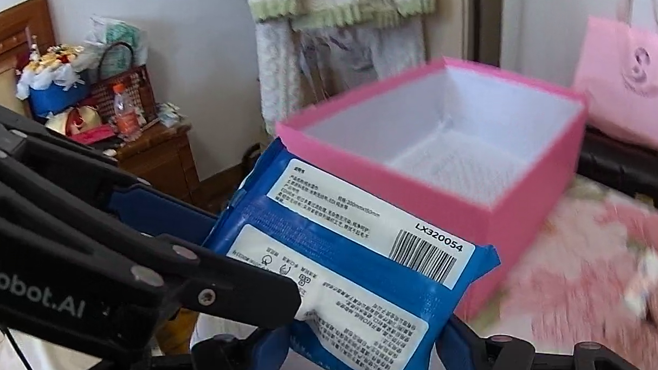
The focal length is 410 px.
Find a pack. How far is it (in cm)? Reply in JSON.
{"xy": [382, 280], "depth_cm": 13.8}
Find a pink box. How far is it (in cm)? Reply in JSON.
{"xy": [472, 148], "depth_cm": 50.8}
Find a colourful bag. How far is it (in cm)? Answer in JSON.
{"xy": [644, 82], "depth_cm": 69.8}
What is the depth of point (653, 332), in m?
0.220
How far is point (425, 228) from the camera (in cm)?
14.5
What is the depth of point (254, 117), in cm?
167.3
